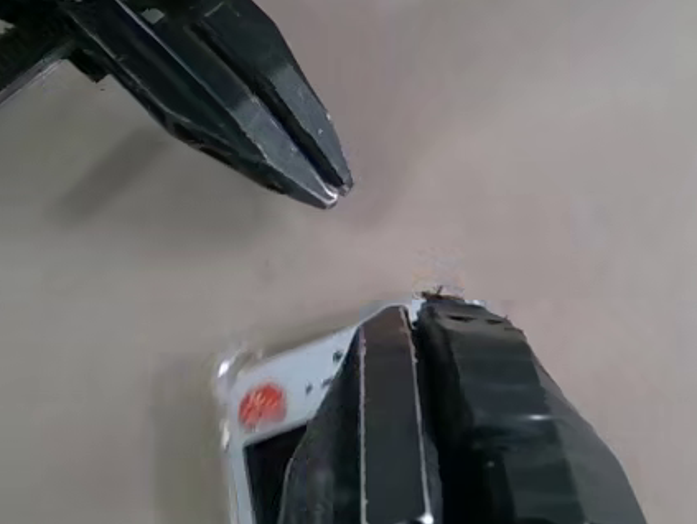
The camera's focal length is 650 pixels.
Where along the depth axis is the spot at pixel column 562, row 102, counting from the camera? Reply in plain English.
The spot at pixel column 562, row 102 has a depth from the camera of 0.165 m.

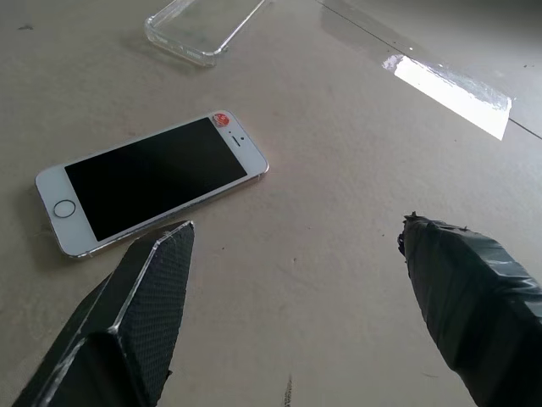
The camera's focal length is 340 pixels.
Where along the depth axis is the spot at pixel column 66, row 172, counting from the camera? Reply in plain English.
The spot at pixel column 66, row 172 has a depth from the camera of 0.181 m.

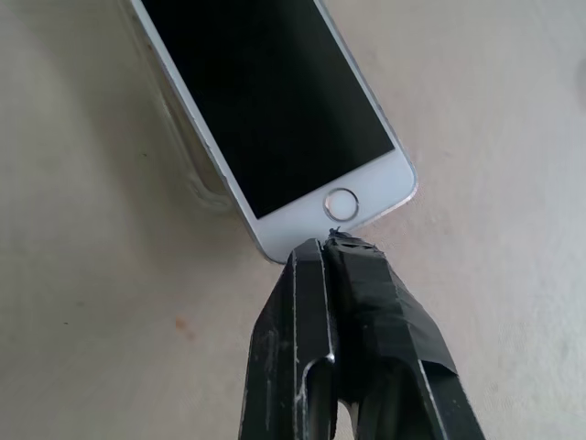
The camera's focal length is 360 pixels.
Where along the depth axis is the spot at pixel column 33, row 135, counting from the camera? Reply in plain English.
The spot at pixel column 33, row 135 has a depth from the camera of 0.111 m.

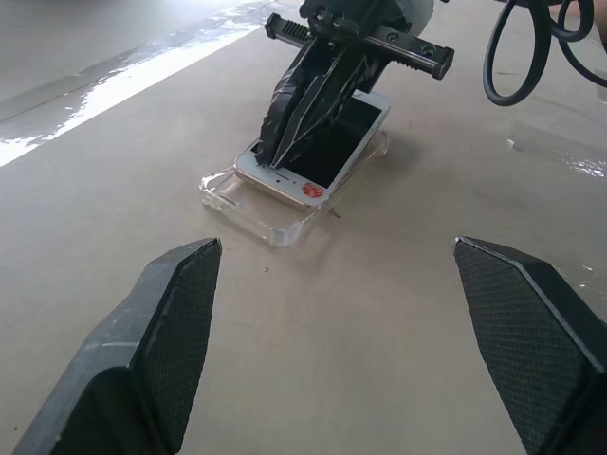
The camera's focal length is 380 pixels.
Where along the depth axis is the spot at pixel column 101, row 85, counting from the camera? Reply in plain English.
The spot at pixel column 101, row 85 has a depth from the camera of 0.268 m.

